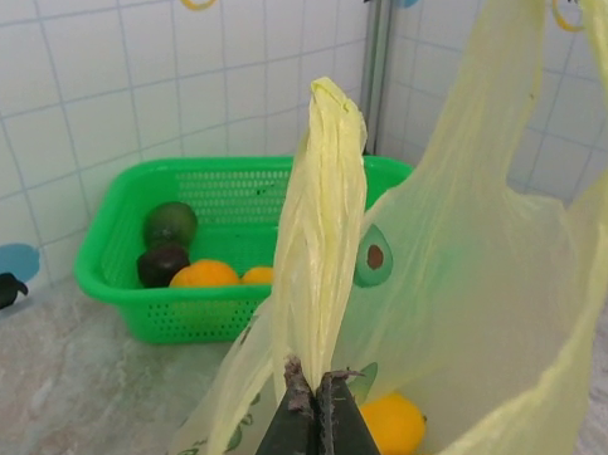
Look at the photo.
A string stretched from the point at (108, 245) to the point at (93, 443) would measure 18.8 centimeters.
The camera is separated from the point at (74, 55) by 51.3 centimeters.
The Euclidean distance from the point at (219, 254) to the point at (591, 165) measures 52.5 centimeters.
The point at (93, 443) and the point at (591, 165) differ in depth, and the closer of them is the point at (93, 443).
How much farther the point at (272, 235) is than the point at (108, 245) from the camera: 15.2 centimeters.
Taking depth into account, the point at (272, 235) and the point at (204, 72) are 22.7 centimeters apart.
